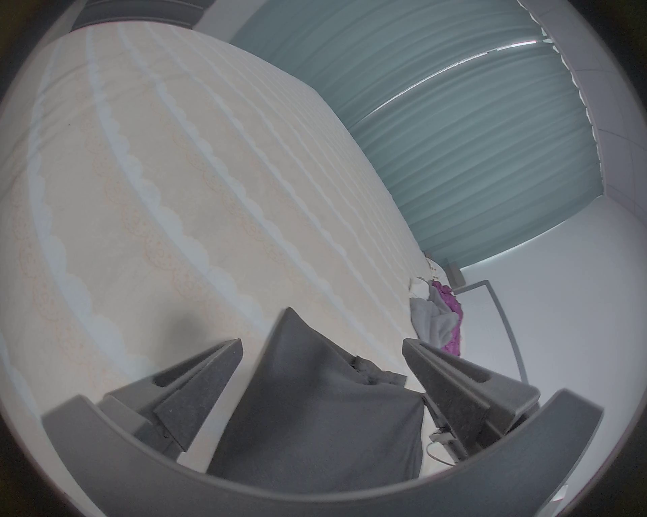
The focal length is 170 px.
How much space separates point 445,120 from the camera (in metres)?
0.920

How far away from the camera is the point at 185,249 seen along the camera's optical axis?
0.100m

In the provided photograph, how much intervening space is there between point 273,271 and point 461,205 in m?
1.717

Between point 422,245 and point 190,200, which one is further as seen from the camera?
point 422,245

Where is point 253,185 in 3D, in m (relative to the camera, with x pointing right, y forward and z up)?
(-0.075, 0.171, 0.079)

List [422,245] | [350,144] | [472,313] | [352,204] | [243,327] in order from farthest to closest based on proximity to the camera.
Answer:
1. [422,245]
2. [472,313]
3. [350,144]
4. [352,204]
5. [243,327]

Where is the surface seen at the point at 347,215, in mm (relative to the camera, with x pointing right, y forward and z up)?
(48, 335, 85)

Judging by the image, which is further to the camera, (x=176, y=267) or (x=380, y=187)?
(x=380, y=187)

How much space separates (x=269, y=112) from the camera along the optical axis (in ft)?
0.864

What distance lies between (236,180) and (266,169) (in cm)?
5.6

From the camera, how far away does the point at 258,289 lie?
13.4cm

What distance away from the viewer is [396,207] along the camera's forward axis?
1075mm

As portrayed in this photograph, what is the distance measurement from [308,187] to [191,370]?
262mm

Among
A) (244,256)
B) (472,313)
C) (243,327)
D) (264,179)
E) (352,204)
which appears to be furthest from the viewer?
(472,313)

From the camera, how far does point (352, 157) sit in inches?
25.50

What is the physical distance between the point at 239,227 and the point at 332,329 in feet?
0.452

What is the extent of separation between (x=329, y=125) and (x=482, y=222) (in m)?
1.557

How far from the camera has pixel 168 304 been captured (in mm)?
81

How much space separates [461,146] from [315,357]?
166.9cm

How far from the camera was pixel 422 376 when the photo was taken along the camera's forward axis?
0.217 feet

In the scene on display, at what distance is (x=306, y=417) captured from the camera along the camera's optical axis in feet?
0.339

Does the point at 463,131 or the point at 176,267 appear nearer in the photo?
the point at 176,267

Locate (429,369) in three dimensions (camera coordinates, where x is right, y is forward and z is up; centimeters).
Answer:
(4.7, 6.2, -4.9)
